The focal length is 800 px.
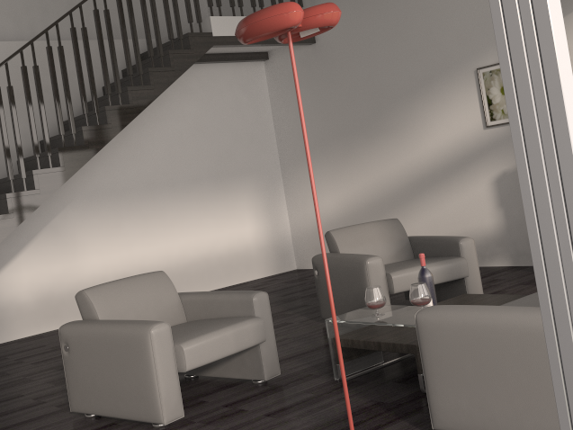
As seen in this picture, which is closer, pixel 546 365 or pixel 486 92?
pixel 546 365

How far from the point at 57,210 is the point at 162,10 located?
139 inches

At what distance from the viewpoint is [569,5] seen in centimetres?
699

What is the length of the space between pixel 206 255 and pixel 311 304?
92.7 inches

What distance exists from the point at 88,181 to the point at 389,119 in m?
3.32

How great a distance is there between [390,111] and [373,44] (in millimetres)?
758

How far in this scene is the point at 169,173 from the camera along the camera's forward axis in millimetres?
9084

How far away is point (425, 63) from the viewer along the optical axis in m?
8.23

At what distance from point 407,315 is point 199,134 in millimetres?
5522

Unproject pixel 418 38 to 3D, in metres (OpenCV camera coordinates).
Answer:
(1.36, -1.82, 8.24)

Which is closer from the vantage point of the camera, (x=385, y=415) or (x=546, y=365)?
(x=546, y=365)

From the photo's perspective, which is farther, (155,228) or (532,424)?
(155,228)

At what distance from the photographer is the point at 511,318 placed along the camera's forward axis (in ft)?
10.1

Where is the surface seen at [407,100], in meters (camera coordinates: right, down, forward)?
(1.27, -1.21, 8.48)

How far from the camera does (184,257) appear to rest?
30.0 feet

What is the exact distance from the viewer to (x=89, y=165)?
8433 millimetres

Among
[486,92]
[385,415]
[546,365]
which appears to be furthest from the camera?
[486,92]

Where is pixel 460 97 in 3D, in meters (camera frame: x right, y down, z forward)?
(1.71, -1.17, 7.99)

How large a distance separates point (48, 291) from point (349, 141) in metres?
3.73

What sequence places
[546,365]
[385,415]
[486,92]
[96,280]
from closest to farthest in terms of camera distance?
[546,365], [385,415], [486,92], [96,280]

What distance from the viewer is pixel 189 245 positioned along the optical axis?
30.2 ft

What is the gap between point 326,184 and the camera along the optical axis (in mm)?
9583

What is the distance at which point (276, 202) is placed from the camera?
1009cm
